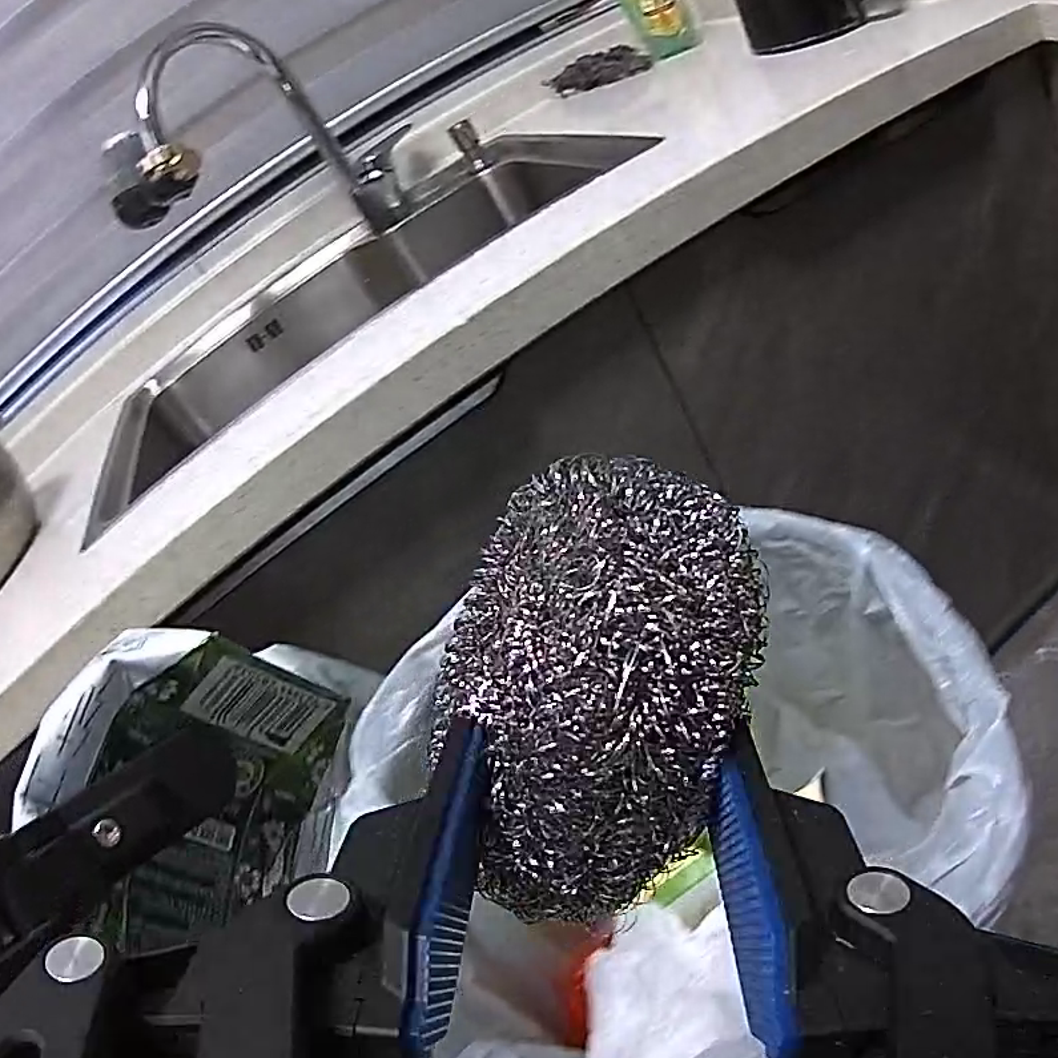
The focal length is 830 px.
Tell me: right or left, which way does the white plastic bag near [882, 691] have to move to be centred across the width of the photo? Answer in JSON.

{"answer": "left"}

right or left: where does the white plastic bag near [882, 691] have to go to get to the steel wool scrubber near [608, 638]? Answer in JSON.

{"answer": "left"}

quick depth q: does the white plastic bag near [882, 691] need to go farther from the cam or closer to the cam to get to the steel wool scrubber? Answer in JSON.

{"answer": "closer"}

